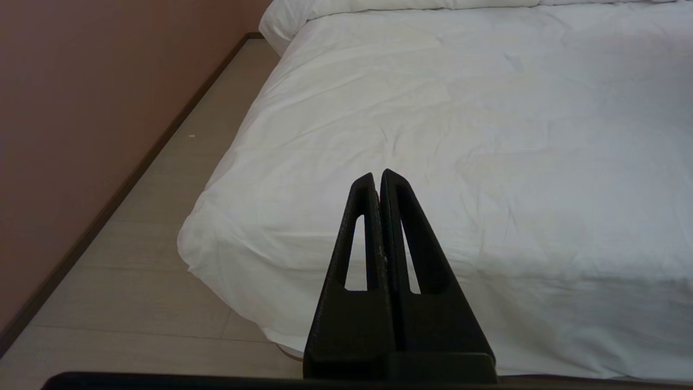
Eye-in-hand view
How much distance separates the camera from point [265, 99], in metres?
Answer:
That's 0.68 m.
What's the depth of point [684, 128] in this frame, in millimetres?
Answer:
The camera is 569 mm from point [684, 128].
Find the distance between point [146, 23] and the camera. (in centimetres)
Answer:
It's about 145 cm away.
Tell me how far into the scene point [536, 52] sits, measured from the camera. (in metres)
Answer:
About 0.81 m.
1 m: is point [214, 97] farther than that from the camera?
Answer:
Yes.
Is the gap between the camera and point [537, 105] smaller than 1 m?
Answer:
Yes.
